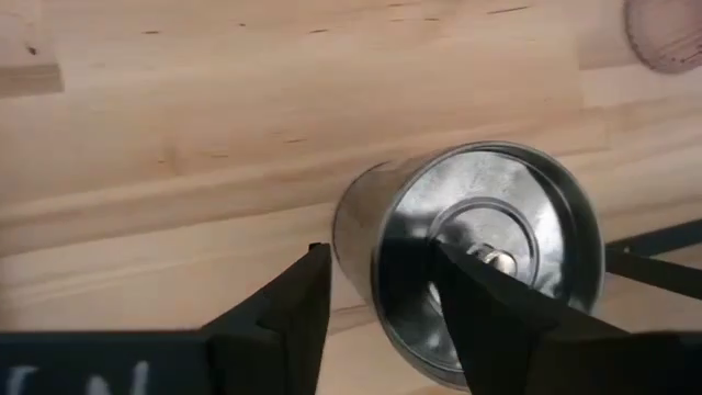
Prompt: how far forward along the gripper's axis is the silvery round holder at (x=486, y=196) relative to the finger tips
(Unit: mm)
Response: 9mm.

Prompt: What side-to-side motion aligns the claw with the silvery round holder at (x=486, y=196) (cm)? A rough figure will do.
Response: From here, 3cm to the right.

